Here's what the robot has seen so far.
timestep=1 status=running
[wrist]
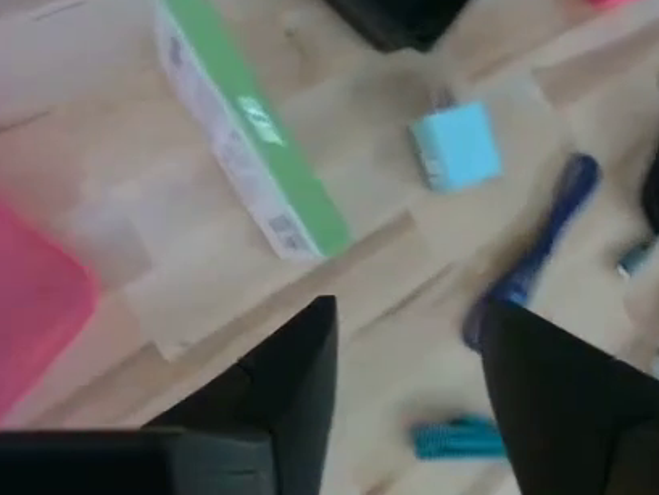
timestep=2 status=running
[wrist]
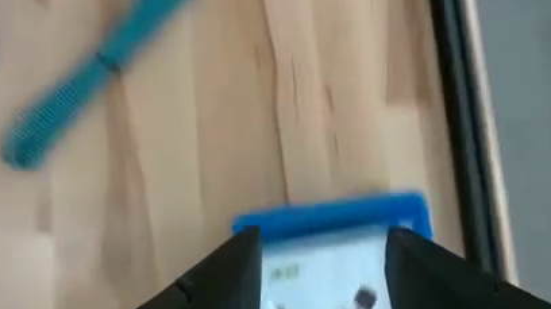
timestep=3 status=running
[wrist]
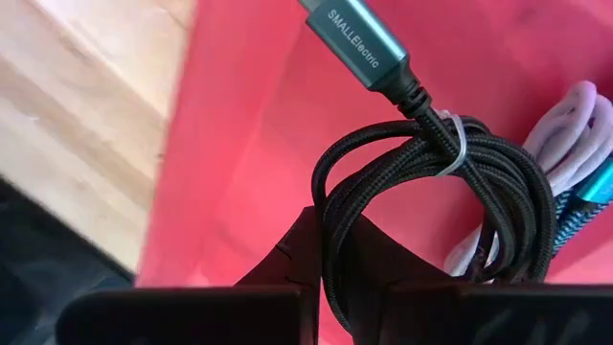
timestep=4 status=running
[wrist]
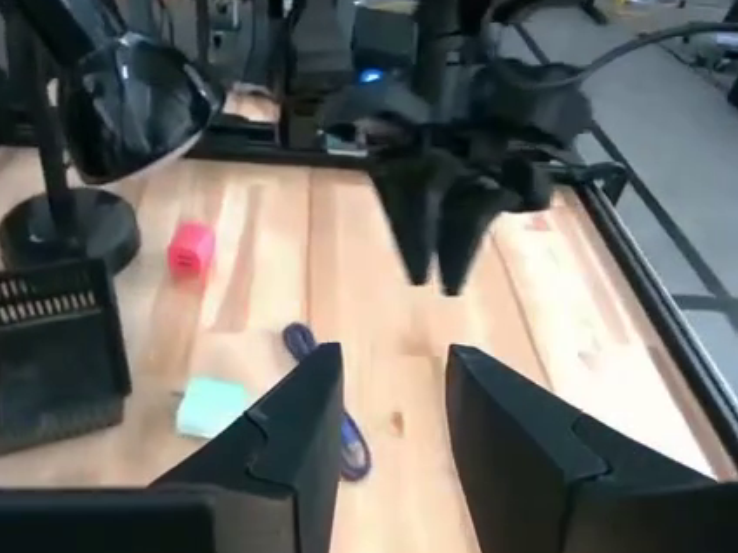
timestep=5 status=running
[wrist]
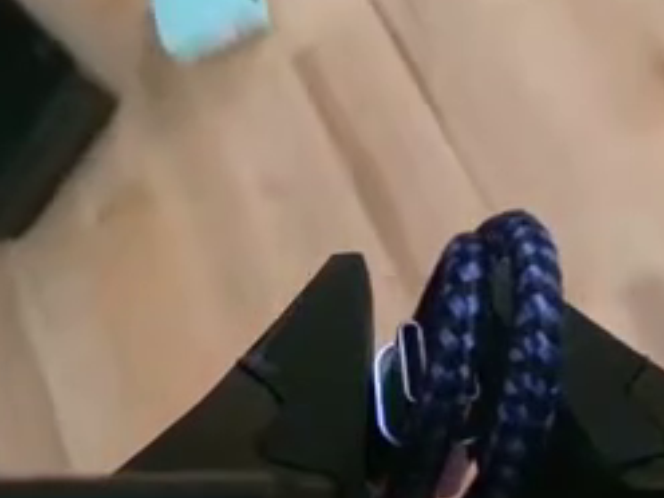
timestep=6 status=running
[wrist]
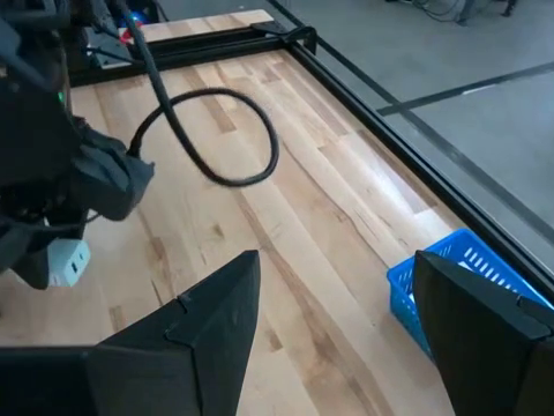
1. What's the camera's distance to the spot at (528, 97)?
220.8 cm
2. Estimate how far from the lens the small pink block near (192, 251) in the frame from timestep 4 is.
51.9 cm
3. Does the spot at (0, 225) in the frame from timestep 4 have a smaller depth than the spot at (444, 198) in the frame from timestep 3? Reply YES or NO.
NO
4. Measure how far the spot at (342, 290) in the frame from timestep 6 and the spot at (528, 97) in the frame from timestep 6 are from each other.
248.7 cm
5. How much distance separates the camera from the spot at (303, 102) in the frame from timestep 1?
28.6 cm
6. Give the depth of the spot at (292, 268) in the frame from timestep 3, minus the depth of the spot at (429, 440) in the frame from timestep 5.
-2.2 cm
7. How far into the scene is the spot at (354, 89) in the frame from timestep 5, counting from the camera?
36.0 cm
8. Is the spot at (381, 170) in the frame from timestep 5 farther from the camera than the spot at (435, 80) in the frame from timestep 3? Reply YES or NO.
YES
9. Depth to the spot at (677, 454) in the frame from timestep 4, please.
46.4 cm
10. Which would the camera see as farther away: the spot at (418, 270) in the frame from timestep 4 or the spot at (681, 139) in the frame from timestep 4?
the spot at (681, 139) in the frame from timestep 4
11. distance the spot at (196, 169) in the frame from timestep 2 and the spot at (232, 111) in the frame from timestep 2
4.6 cm
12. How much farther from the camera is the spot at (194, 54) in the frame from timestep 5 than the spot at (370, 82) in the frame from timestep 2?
6.5 cm
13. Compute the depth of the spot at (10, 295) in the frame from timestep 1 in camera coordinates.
24.5 cm
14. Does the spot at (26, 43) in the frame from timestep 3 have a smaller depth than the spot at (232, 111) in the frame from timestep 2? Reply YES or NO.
YES
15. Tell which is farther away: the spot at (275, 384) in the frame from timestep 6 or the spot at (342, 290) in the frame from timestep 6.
the spot at (342, 290) in the frame from timestep 6
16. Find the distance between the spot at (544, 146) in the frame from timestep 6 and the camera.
190.3 cm
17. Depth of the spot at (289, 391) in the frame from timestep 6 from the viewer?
32.2 cm
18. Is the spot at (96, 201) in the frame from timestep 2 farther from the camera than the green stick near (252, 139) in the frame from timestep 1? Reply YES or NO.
YES
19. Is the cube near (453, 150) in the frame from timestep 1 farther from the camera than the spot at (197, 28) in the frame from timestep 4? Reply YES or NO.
NO
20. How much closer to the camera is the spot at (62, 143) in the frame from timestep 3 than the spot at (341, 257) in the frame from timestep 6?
22.7 cm
